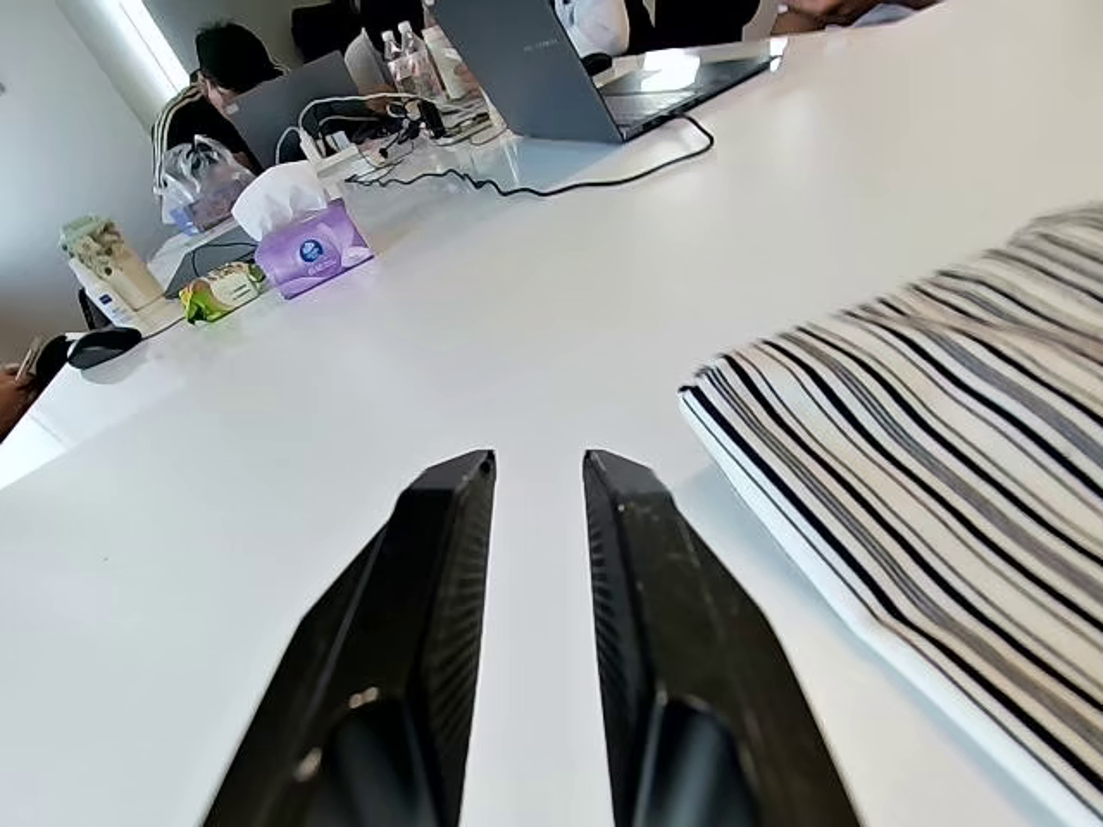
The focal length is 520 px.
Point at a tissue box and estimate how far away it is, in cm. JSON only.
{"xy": [323, 245], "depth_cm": 58.1}
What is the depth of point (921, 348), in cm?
20.0
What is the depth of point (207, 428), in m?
0.402
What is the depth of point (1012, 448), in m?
0.166
